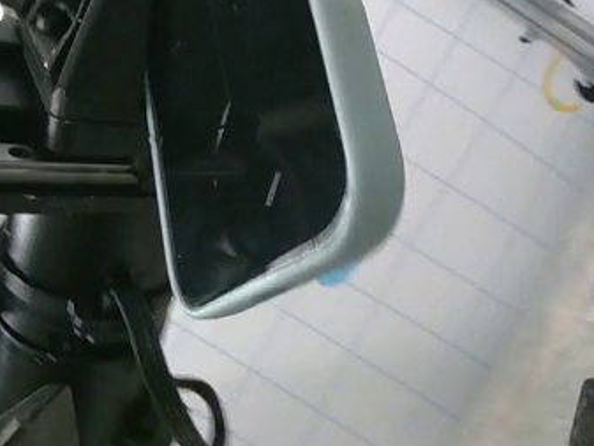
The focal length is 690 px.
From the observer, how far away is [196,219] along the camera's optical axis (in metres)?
0.147

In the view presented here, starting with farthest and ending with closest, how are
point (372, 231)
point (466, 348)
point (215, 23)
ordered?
point (466, 348) → point (215, 23) → point (372, 231)

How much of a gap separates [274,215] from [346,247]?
19 mm

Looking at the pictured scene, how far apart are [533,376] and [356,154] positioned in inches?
23.19

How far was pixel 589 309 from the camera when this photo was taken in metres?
0.606

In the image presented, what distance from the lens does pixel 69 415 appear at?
3.72 inches

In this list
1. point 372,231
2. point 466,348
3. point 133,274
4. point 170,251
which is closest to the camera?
point 372,231

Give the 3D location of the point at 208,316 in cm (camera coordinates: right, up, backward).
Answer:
(-1.8, -1.9, -14.4)

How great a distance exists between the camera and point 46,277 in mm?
196

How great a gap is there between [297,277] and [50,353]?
0.121 meters

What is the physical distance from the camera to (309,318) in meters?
0.759

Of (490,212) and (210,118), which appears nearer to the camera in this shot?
(210,118)

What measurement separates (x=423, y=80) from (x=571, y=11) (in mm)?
199

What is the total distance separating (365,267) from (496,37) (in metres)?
0.322

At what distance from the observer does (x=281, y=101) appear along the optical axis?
0.381ft

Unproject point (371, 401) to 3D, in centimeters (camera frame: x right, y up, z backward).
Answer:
(8.1, -19.1, -76.1)

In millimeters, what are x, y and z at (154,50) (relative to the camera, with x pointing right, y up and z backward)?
(-35, 42, -166)

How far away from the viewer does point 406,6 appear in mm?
804

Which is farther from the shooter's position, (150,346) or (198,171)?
(150,346)

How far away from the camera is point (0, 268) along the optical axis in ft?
0.680

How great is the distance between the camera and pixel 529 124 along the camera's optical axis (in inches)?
32.10

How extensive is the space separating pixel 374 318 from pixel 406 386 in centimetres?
8.2

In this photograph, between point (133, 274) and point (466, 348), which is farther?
point (466, 348)
